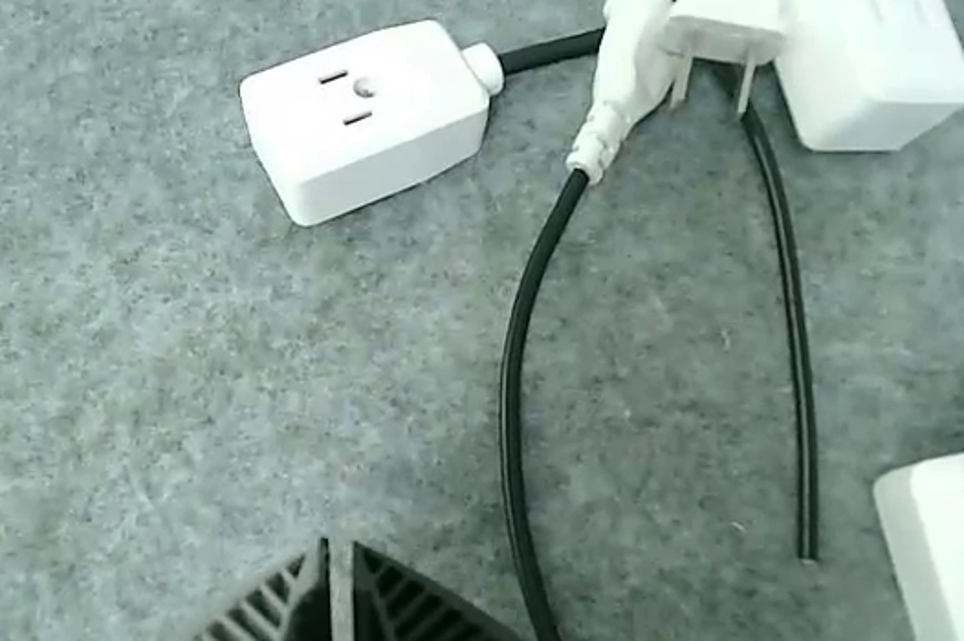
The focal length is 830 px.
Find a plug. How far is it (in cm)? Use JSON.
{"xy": [360, 121], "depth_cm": 17.8}
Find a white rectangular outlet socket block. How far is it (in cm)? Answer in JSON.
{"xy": [946, 508], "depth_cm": 14.6}
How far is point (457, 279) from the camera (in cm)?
18.6
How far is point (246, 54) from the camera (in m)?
0.214
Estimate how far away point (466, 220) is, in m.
0.190
